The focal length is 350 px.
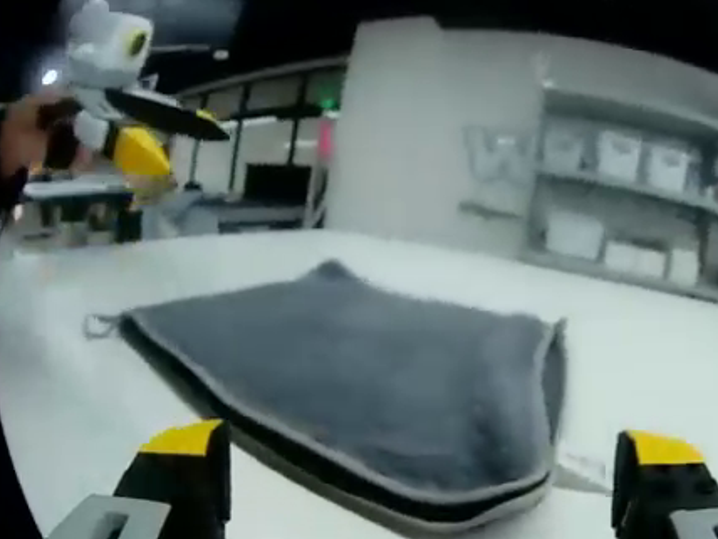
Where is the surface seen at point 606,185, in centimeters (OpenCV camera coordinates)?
(183.5, -64.8, 215.4)

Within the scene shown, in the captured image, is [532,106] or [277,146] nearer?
[532,106]

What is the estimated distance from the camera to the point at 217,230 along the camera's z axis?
2323mm

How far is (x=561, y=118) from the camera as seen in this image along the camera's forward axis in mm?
2222

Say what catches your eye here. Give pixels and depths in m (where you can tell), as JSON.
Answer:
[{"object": "shelving", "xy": [693, 212]}, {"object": "table", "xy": [693, 356], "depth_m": 0.309}]

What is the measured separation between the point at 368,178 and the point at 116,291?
9.150 feet

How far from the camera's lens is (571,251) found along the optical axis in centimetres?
206.5

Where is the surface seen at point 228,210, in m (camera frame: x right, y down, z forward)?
(-0.933, -0.410, 2.394)

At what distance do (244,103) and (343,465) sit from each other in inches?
195.73

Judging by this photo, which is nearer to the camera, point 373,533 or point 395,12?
point 373,533

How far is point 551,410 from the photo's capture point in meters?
0.20

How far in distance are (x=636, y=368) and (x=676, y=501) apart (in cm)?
33.9

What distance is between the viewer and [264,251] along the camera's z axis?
30.53 inches

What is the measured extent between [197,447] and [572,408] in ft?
0.84

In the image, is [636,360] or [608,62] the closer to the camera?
[636,360]

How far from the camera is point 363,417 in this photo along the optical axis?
0.19 m

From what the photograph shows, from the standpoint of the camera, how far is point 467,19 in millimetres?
2410

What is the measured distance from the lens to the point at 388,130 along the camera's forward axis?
2895 mm
